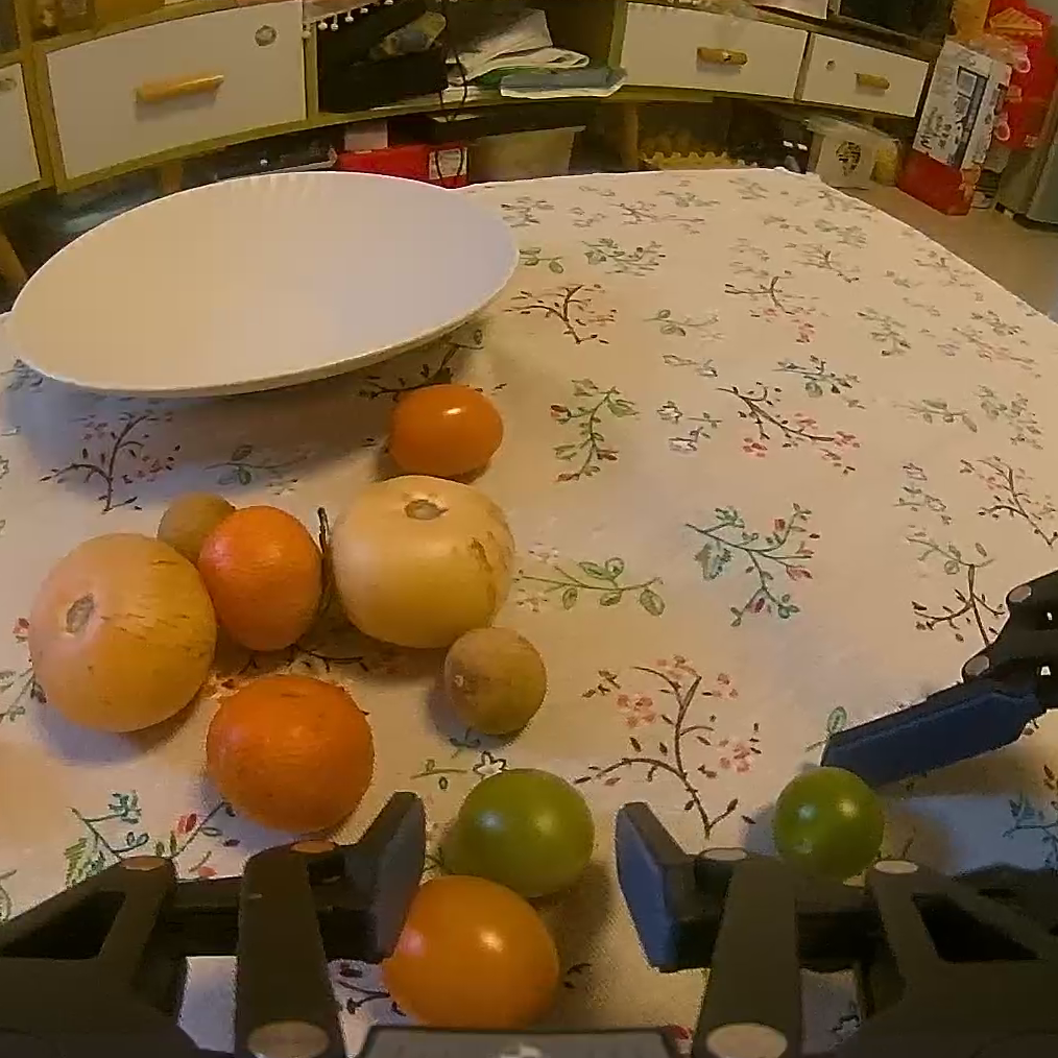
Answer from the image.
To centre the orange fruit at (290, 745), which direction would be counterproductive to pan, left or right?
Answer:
Right.
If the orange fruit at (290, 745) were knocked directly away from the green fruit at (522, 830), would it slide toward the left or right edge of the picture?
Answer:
Left.
